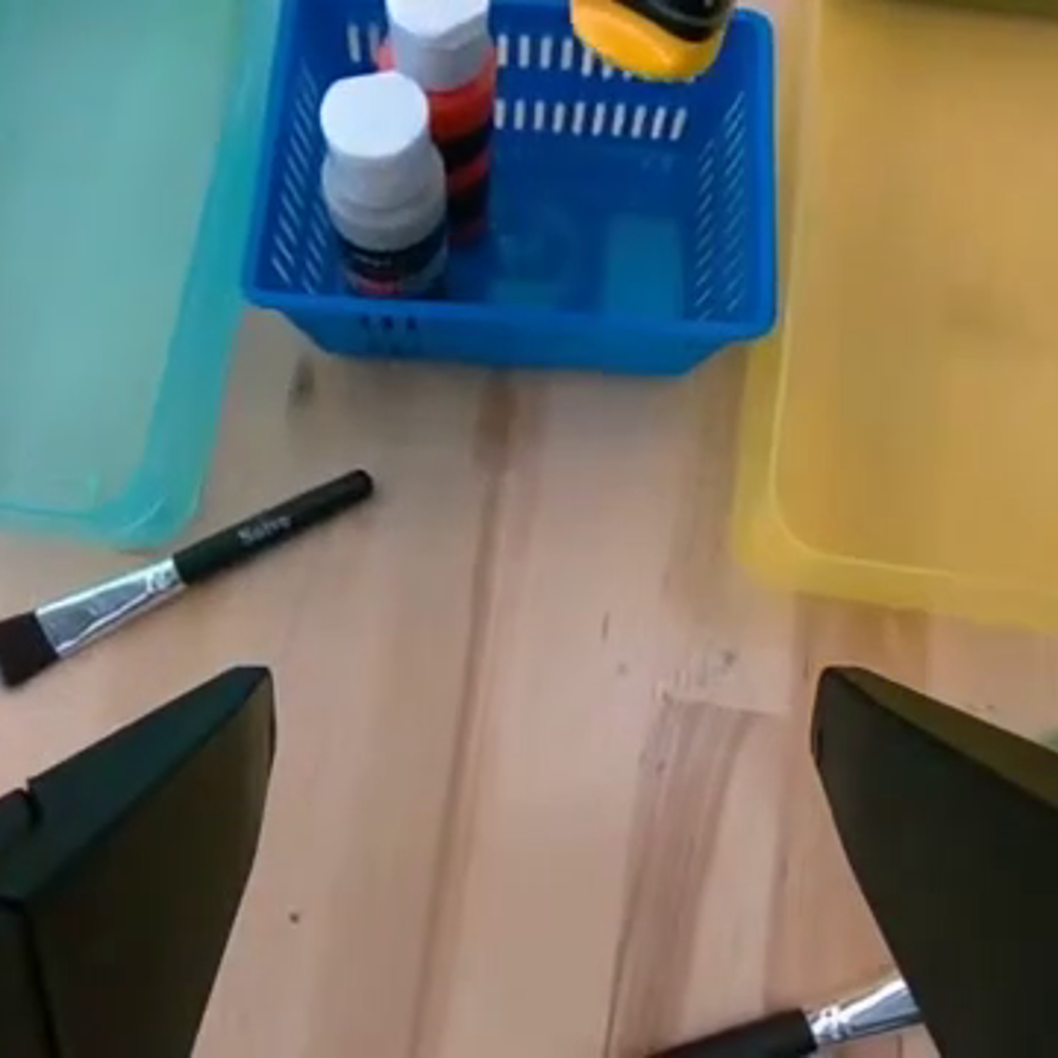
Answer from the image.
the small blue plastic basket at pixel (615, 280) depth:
0.332 m
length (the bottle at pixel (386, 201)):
0.062 m
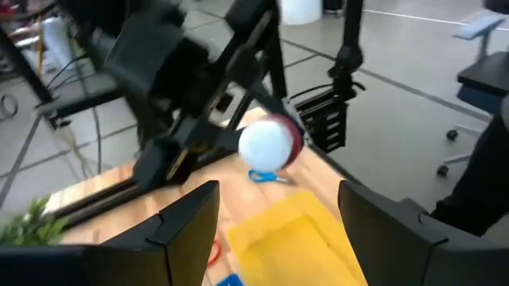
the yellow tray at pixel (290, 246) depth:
0.504 m
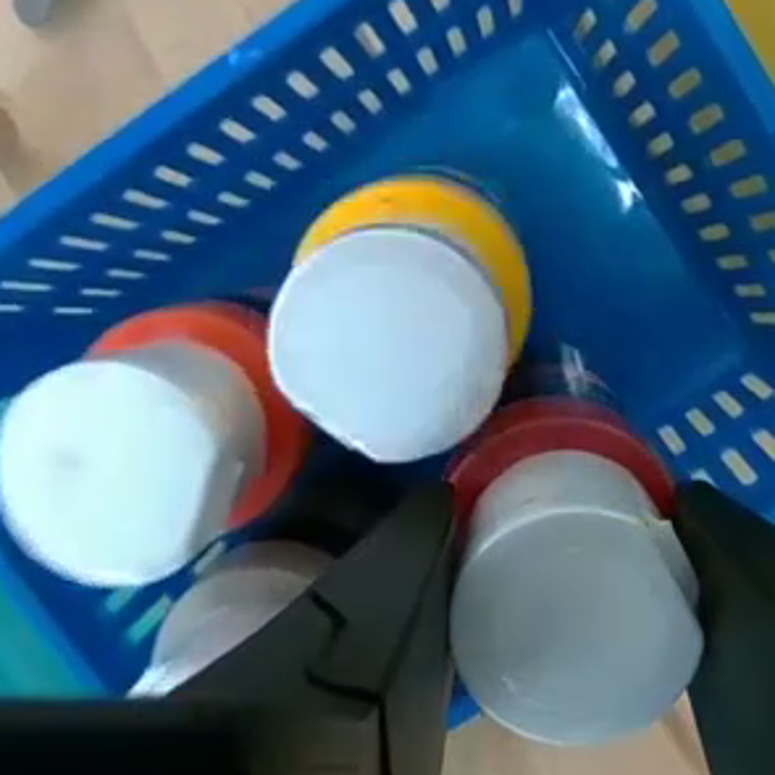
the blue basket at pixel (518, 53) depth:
0.183 m
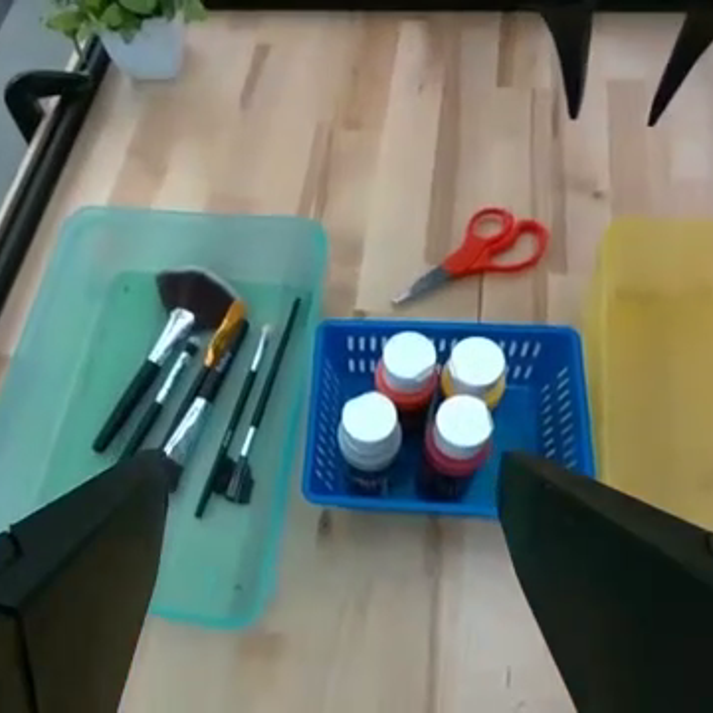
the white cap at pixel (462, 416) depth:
0.311 m
